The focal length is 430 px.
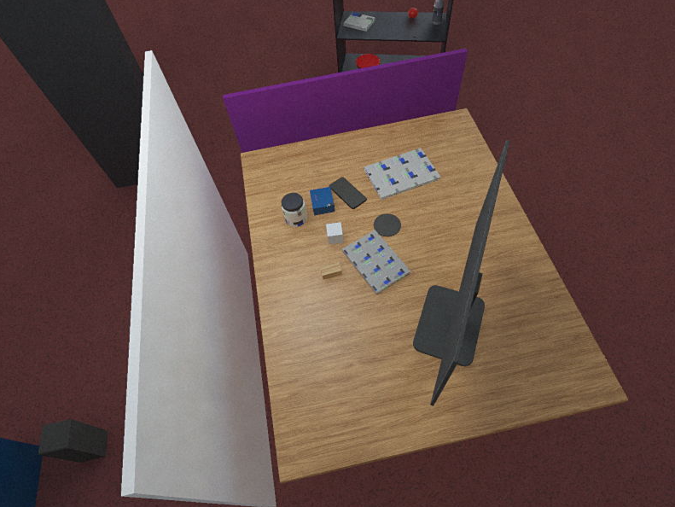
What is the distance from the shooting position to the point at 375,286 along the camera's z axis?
1316 mm

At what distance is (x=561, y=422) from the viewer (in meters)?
1.754

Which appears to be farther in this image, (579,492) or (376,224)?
(579,492)

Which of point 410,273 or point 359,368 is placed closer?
point 359,368

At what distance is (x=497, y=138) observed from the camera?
2.599 m

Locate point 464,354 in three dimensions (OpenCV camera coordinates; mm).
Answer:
(354, 281, 1194)

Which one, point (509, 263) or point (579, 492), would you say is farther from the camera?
point (579, 492)

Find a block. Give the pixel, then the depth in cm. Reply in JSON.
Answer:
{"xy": [331, 270], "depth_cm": 134.1}

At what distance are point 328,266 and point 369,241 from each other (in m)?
0.163

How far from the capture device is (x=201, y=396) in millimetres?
1074

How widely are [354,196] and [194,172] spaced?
0.564 m

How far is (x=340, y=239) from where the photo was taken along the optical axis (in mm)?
1407

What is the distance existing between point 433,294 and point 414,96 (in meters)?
0.896

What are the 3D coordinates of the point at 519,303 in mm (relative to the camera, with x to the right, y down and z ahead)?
(539, 148, 1272)

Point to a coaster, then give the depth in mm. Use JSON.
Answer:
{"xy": [386, 224], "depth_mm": 1446}

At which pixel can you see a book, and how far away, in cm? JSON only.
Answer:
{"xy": [401, 173], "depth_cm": 154.7}

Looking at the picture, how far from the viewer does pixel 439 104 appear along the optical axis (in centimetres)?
182.2

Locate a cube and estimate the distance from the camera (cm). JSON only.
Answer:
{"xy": [334, 233], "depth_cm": 138.8}

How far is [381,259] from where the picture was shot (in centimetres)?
136.5

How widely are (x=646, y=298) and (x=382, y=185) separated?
56.87 inches

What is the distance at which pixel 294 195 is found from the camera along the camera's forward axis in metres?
1.415
